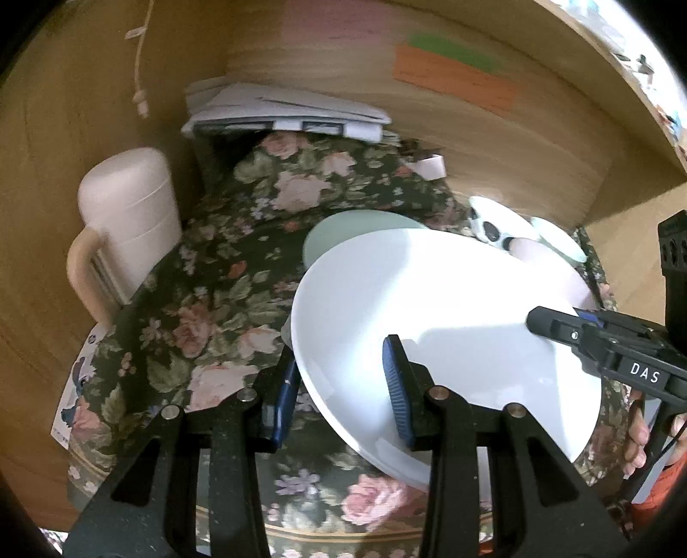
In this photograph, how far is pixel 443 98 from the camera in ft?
1.05

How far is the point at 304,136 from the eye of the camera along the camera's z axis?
9.95 inches

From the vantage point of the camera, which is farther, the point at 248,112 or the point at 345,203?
the point at 345,203

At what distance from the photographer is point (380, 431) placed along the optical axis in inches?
3.64

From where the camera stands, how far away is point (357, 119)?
9.44 inches

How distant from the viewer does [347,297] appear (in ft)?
0.48

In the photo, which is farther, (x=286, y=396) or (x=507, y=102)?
(x=507, y=102)

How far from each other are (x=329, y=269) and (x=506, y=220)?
1.410 ft

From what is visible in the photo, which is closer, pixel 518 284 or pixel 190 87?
pixel 518 284

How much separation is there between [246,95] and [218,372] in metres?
0.30

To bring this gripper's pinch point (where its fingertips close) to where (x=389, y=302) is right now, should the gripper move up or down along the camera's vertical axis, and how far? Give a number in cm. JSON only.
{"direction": "up", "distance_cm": 1.9}

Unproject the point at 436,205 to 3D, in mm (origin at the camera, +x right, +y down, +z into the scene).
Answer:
(134, -103, 354)

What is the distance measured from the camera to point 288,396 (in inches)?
3.26

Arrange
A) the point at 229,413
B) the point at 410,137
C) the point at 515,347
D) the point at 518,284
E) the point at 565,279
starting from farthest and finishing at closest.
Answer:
the point at 410,137 > the point at 565,279 > the point at 518,284 > the point at 515,347 > the point at 229,413

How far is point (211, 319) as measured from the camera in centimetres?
21.7

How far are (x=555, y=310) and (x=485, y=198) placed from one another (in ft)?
1.18

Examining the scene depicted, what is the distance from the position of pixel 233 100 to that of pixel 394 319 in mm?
290

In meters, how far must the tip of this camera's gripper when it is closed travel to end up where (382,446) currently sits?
0.06

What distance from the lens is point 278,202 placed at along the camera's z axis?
28.6 centimetres

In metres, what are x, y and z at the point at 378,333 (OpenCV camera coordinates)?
(0.019, 0.031, 0.141)

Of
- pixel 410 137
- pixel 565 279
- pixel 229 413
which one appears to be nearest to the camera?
pixel 229 413

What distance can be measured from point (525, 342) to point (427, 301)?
0.08m

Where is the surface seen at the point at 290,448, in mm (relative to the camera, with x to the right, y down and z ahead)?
(-36, 115, 147)

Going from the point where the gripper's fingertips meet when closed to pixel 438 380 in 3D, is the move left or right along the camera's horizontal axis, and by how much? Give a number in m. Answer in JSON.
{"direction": "right", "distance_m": 0.050}

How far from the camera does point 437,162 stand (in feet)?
1.10

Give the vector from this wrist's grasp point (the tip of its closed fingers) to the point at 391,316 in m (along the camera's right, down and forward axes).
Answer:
(0.028, -0.012, 0.020)

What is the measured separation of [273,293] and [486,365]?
191 millimetres
